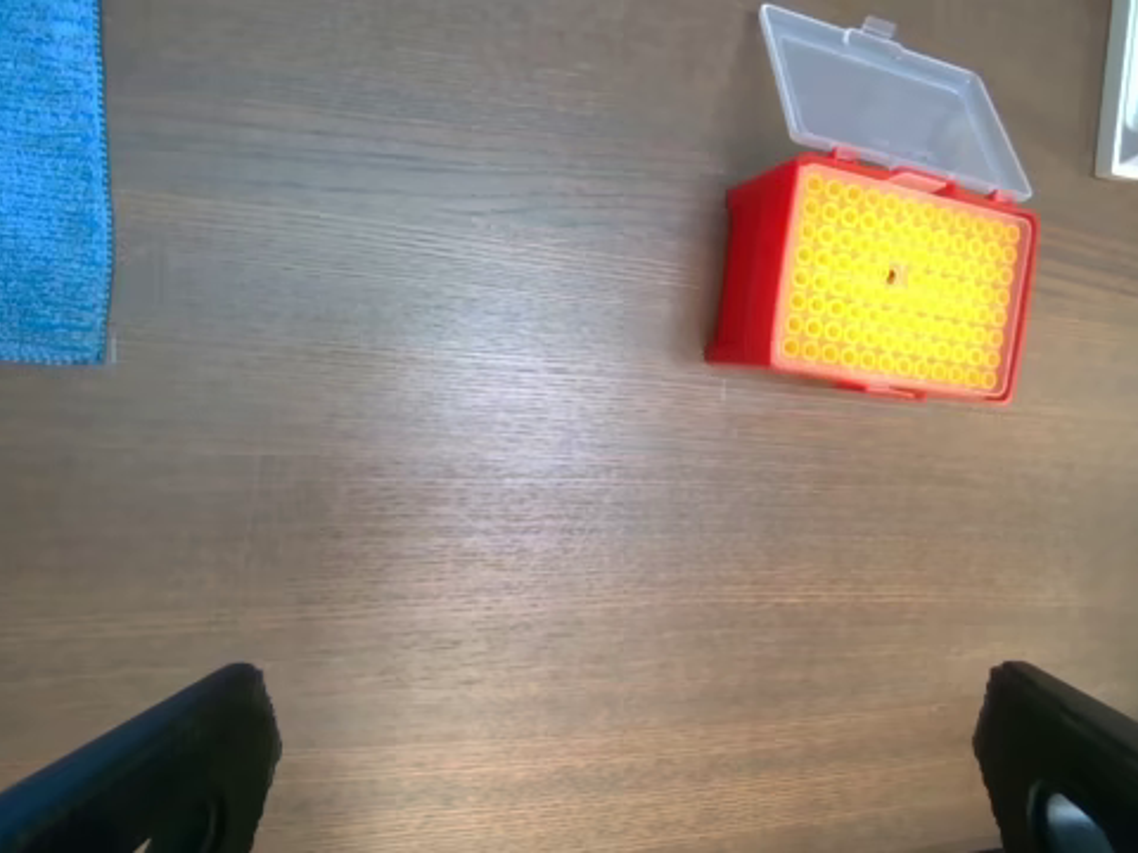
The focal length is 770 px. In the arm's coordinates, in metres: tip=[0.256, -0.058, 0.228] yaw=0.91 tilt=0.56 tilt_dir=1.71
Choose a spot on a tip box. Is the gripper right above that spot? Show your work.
Tip box: pixel (885, 280)
Spot straight below the gripper: (411, 471)
Error right in the image ≈ 0.191 m
Error up in the image ≈ 0.082 m
Image right, in the arm's axes = (cos(yaw), sin(yaw)) = (cos(0.91), sin(0.91)) = (0.614, 0.790)
Image up, in the arm's axes = (-sin(yaw), cos(yaw)) = (-0.790, 0.614)
Move = error right * image right + error up * image up = 0.191 * (0.614, 0.790) + 0.082 * (-0.790, 0.614) = (0.052, 0.201) m
Goal = tip + move = (0.256, -0.058) + (0.052, 0.201) = (0.308, 0.143) m
Distance to move = sqrt(0.052^2 + 0.201^2) = 0.208 m
Lined up (within 0.02 m)? 0.208 >= 0.02, so no
